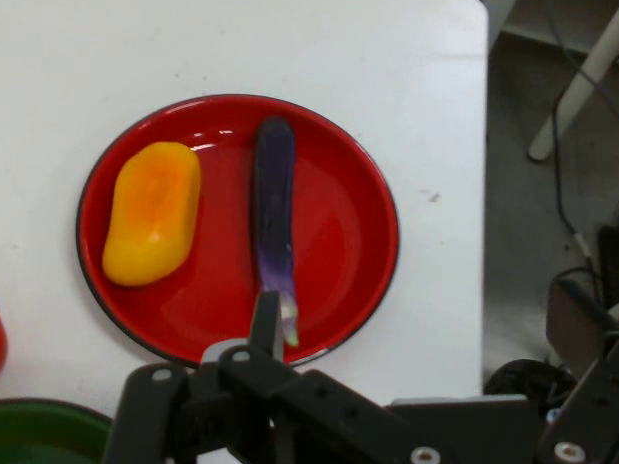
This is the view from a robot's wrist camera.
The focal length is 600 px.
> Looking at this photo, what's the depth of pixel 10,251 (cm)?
47.0 cm
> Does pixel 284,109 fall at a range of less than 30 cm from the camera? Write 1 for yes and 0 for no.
0
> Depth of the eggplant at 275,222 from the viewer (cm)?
46.3 cm
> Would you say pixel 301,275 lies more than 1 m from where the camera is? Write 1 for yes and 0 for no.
0
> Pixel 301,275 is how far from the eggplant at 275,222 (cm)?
5.0 cm
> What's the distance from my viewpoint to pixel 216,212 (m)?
0.506 m
